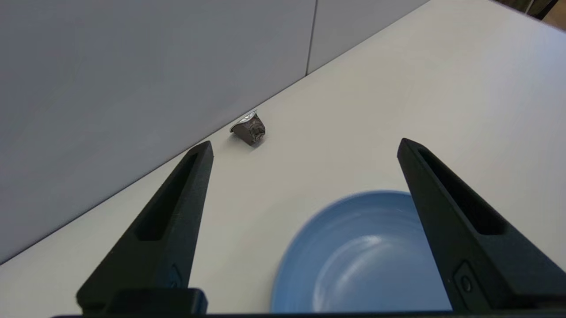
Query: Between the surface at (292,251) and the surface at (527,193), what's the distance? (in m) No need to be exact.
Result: 0.25 m
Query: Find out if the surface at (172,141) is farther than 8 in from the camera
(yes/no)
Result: yes
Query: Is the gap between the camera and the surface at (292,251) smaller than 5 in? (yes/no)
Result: no
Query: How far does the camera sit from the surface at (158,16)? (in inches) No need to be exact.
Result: 8 in
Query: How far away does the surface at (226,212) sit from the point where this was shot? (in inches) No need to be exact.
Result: 11 in
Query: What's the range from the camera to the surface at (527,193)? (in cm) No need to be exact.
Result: 29 cm
